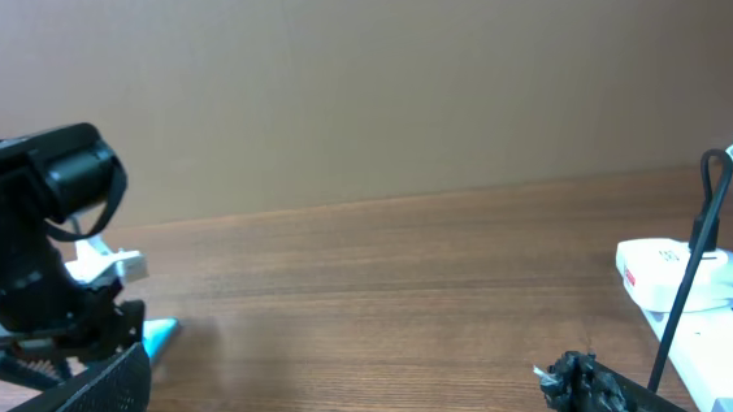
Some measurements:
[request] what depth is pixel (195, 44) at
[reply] About 59.0 cm.
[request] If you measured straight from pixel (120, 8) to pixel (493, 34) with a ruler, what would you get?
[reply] 50.9 cm
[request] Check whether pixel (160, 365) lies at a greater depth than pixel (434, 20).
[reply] No.
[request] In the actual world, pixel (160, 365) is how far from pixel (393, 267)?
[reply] Looks like 25.0 cm.
